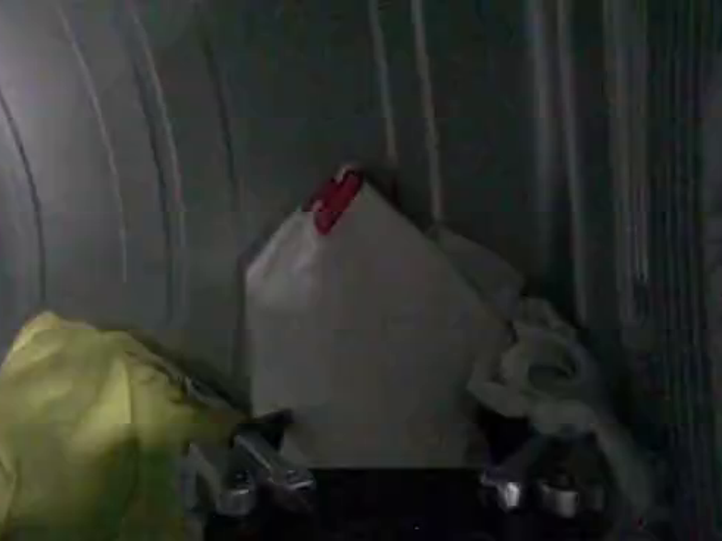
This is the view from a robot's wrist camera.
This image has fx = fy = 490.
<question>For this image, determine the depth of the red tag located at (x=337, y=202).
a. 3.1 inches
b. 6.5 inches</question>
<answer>b</answer>
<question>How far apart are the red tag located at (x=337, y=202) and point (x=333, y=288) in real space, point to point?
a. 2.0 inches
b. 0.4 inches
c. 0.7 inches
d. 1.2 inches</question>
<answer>d</answer>
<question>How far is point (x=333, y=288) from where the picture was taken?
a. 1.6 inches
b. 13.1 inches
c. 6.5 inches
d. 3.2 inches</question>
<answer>c</answer>
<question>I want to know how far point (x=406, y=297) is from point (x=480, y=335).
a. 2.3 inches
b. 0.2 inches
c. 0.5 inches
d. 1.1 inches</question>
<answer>d</answer>
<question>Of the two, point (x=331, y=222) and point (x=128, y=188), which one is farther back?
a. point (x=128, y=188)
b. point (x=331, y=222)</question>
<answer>a</answer>
